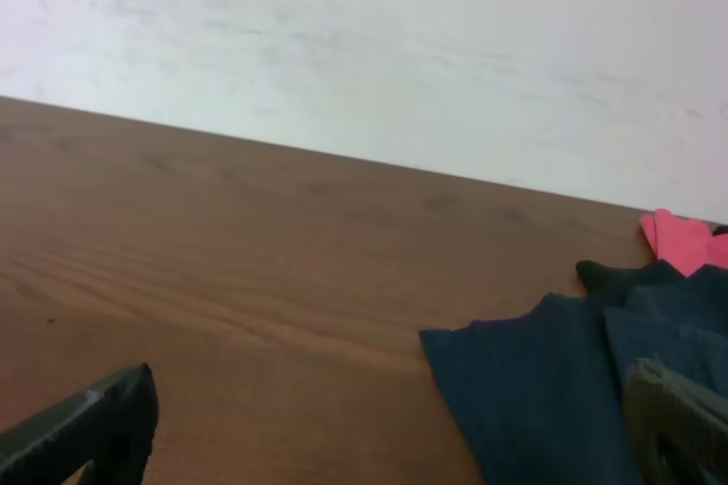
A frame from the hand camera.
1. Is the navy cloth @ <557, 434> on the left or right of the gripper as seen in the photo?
Right for the navy cloth @ <557, 434>.
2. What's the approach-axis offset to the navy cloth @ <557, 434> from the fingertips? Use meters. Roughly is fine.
0.14 metres ahead.
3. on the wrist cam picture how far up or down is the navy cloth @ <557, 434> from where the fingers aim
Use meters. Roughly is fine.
A correction of 0.16 metres down.
